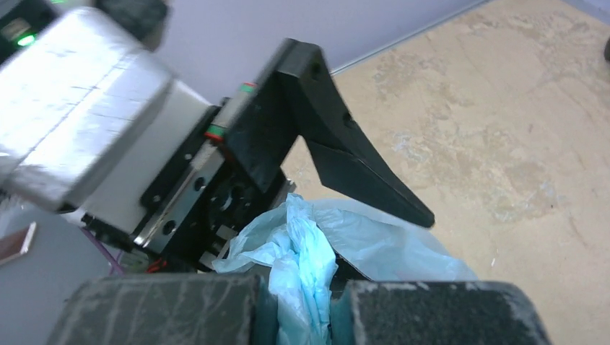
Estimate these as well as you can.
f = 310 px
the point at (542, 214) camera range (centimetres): 34.5
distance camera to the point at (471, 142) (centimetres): 42.6
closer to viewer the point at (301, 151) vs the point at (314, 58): point at (314, 58)
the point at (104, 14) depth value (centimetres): 7.0
